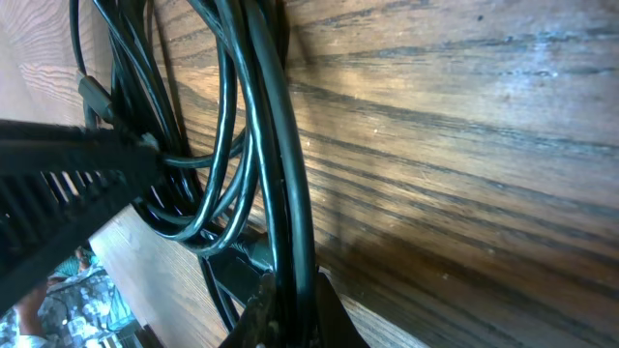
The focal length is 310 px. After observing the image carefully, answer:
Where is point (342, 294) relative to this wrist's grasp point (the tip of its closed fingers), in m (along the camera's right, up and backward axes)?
(0.012, -0.003, -0.003)

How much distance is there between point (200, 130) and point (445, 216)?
0.333 ft

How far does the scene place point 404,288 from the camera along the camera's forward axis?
0.259 ft

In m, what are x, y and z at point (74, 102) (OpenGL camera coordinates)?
(-0.227, 0.068, -0.305)

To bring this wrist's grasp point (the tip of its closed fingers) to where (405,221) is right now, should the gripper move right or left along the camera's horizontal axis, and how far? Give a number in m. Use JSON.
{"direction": "right", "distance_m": 0.023}

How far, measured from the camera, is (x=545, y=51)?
0.045 metres

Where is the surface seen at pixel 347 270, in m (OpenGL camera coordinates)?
(0.012, -0.029, -0.092)

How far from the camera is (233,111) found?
97mm

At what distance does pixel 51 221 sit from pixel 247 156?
80 millimetres

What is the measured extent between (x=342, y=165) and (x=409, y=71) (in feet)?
0.095

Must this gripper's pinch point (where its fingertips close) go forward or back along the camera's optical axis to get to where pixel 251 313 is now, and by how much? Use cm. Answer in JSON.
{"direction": "back", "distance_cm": 3.0}

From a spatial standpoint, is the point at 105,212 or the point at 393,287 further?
the point at 105,212

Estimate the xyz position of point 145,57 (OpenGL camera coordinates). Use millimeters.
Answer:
(-68, 49, -132)

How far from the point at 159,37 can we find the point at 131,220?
222mm

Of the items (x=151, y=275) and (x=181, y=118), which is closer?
(x=181, y=118)

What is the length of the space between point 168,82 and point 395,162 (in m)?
0.112

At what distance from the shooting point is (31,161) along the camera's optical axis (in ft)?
0.338

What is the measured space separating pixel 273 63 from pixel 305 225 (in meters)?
0.037

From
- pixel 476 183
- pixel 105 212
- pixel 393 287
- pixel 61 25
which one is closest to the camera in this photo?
pixel 476 183

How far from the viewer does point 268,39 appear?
0.070m

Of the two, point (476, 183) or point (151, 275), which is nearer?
point (476, 183)

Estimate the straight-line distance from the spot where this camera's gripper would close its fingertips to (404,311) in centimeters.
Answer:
2.9

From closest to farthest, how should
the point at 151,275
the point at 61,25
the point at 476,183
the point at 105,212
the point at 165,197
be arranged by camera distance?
1. the point at 476,183
2. the point at 105,212
3. the point at 165,197
4. the point at 61,25
5. the point at 151,275

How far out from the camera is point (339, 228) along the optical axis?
0.293ft

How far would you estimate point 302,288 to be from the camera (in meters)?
0.072

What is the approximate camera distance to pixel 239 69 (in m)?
0.072

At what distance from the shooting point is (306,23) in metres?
0.075
